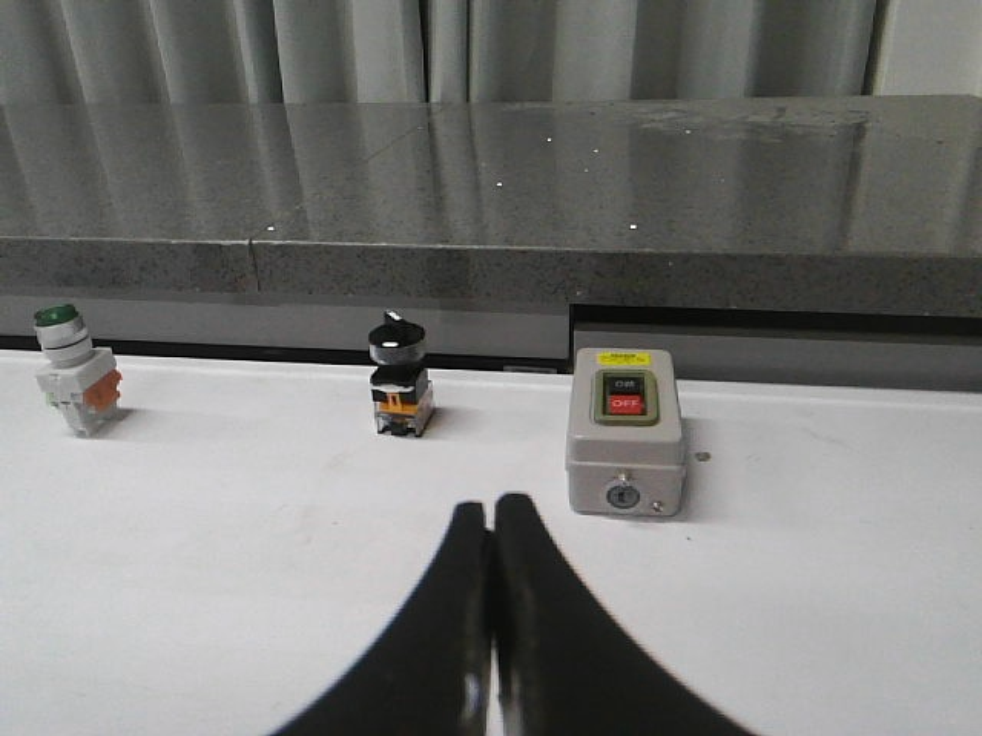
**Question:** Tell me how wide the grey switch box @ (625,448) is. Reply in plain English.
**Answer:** The true width of the grey switch box @ (625,448) is 5.6 cm.

